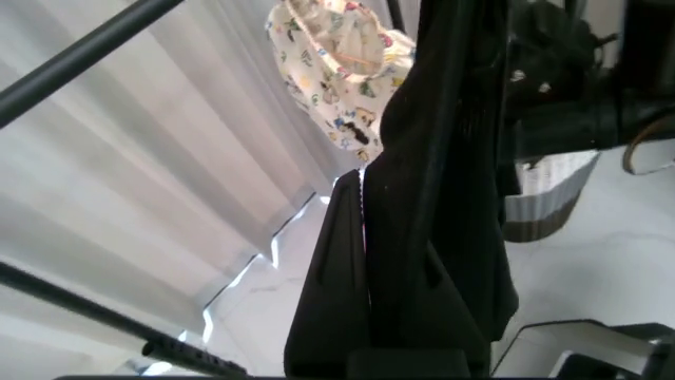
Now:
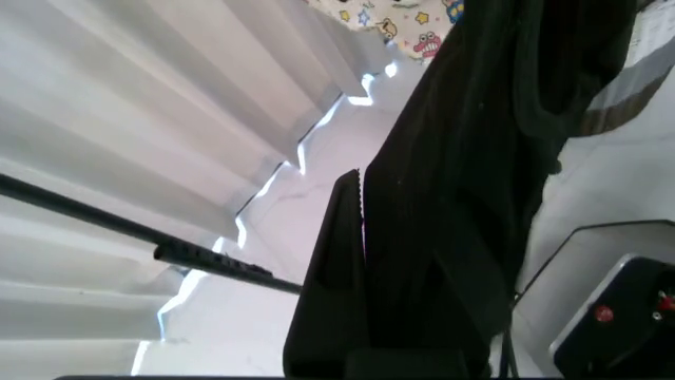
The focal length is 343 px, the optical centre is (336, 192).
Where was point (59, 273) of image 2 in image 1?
[0, 373]
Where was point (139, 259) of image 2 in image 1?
[95, 355]
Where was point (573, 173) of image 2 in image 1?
[520, 272]
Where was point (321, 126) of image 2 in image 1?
[295, 220]
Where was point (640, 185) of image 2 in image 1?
[573, 286]
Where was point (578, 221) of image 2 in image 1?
[524, 319]
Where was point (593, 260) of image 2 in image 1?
[538, 356]
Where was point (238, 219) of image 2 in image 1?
[206, 311]
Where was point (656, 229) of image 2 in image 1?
[585, 328]
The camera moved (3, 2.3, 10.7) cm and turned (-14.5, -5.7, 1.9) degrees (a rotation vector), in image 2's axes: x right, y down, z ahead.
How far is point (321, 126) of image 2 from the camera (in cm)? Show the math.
Match in image 1: (295, 220)
Lens distortion: small
Corrected for the turn = (295, 220) rotated by (14.5, 5.7, -1.9) degrees = (329, 133)
Disparity in x = 329 − 321 = 8 px, too small to triangulate
Estimated depth ≈ 150.8 cm
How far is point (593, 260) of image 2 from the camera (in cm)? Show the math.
Match in image 1: (538, 356)
Lens distortion: small
Corrected for the turn = (538, 356) rotated by (14.5, 5.7, -1.9) degrees = (571, 259)
Disparity in x = 571 − 593 = -22 px
Pixels from centre = 571 − 336 = 235 px
Depth = (focal length × move right − pixels from centre × move ahead) / disparity = (343 × 3 − 235 × 10.7) / (-22) = (1029 − 2514.5) / (-22) = -1485.5 / (-22) = 67.5 cm
